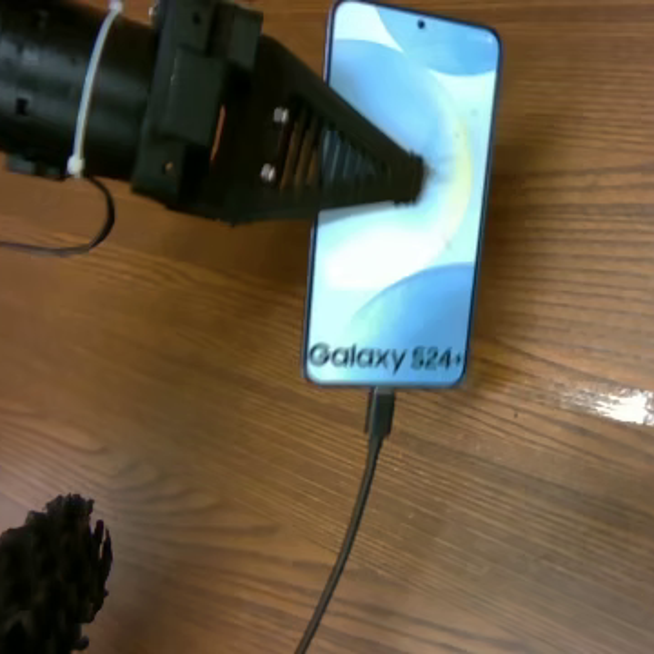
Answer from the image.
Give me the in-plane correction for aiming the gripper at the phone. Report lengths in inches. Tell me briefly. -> Shift 0.1 inches right and 2.7 inches up.
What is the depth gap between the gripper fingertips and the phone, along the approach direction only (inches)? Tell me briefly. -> Approximately 7.3 inches.
